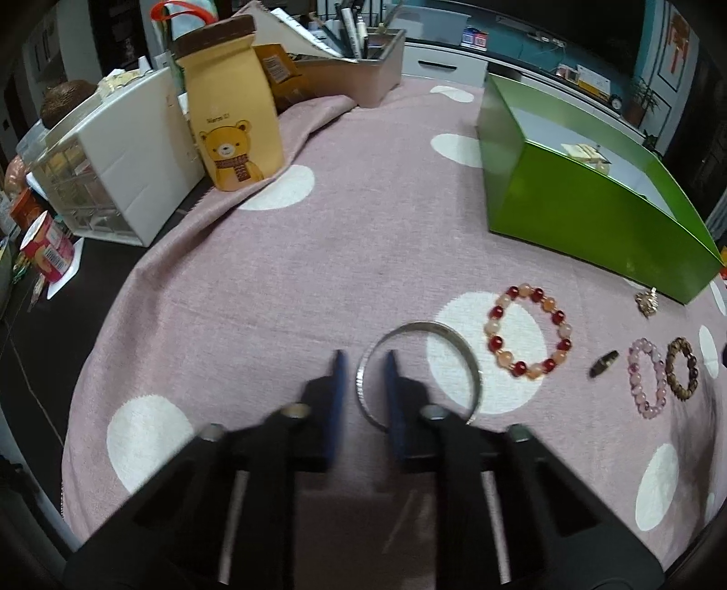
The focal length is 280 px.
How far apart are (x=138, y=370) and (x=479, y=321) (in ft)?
0.638

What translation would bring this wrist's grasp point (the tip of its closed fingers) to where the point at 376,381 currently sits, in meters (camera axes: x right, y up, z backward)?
(0.006, -0.009, 0.006)

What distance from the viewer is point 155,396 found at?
111 millimetres

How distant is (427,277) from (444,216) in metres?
0.056

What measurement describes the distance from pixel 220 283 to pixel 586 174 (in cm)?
22.8

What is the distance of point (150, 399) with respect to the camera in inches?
4.31

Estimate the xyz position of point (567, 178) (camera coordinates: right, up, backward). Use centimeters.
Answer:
(11.9, 6.4, -12.2)

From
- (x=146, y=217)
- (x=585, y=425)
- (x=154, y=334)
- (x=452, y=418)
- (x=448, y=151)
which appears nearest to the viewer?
(x=452, y=418)

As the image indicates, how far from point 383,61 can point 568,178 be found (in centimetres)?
26.3

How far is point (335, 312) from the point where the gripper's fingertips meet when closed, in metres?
0.029

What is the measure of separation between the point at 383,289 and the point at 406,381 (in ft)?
0.198

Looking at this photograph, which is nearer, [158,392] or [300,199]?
[158,392]

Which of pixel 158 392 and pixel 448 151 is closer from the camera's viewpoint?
pixel 158 392

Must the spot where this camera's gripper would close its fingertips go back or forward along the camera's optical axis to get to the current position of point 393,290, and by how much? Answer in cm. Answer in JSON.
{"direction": "forward", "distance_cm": 2.0}

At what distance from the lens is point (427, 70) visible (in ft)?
4.161

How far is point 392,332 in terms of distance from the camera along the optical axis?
13.6 centimetres

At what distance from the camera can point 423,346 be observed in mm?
134

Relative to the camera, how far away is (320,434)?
0.240ft

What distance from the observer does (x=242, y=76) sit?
5.40 inches

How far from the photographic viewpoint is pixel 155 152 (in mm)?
150

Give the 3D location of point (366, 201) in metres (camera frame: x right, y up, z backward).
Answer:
(0.002, 0.061, -0.190)

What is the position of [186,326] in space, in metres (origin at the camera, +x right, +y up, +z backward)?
(-0.100, -0.022, -0.135)

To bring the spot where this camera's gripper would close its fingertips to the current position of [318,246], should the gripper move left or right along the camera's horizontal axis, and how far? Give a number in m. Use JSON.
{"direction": "left", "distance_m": 0.027}

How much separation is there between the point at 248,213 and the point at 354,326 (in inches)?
4.50

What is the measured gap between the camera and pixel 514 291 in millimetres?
147

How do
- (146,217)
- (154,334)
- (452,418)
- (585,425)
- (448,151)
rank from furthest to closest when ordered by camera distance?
(448,151)
(146,217)
(154,334)
(585,425)
(452,418)

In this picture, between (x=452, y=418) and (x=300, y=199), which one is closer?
(x=452, y=418)
